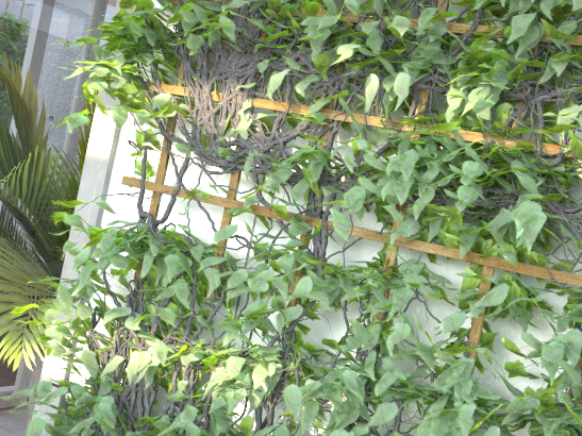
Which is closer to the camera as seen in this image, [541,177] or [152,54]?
[541,177]

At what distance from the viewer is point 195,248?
2055 millimetres

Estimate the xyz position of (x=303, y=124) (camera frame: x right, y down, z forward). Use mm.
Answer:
(27, -195, 1969)

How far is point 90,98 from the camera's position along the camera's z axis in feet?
7.29

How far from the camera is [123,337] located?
2163mm

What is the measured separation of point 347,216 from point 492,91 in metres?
0.46

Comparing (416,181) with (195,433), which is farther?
(195,433)

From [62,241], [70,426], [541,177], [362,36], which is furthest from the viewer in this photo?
[62,241]

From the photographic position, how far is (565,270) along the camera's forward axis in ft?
5.58

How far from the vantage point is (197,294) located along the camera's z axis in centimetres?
211

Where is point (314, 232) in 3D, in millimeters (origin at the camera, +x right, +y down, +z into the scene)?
(48, 29, 1925)

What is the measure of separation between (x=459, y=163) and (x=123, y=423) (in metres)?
0.97

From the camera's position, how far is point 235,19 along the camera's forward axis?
2.07m

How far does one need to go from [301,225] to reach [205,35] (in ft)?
1.62

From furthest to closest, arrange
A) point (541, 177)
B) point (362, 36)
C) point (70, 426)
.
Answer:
point (70, 426), point (362, 36), point (541, 177)

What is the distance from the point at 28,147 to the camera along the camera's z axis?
2.58 meters

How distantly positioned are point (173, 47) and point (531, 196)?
95cm

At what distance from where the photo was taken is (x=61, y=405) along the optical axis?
2.42 m

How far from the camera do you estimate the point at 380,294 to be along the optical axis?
183 cm

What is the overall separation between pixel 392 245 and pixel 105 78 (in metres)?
0.84

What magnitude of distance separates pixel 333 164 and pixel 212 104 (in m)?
0.34

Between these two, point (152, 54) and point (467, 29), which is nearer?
point (467, 29)

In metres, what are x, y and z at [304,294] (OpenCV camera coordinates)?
(0.03, 0.15, 1.83)
